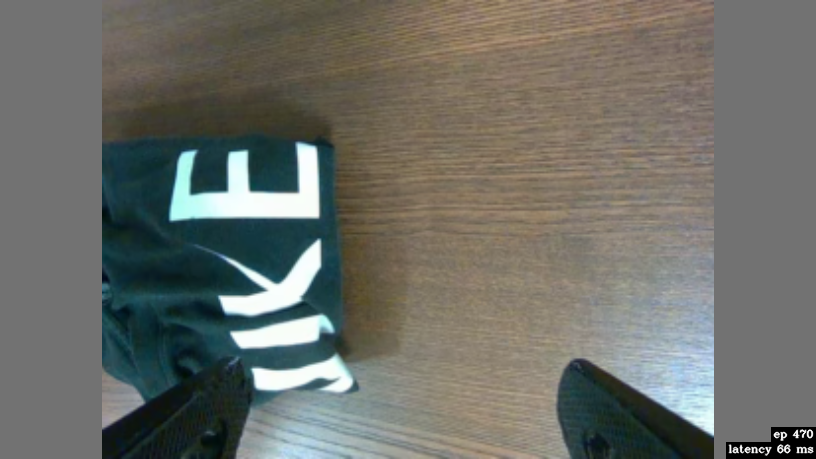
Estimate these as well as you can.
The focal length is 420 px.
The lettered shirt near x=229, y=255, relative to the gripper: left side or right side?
Pretty sure it's left.
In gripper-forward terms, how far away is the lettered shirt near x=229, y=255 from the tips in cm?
About 12.2 cm.
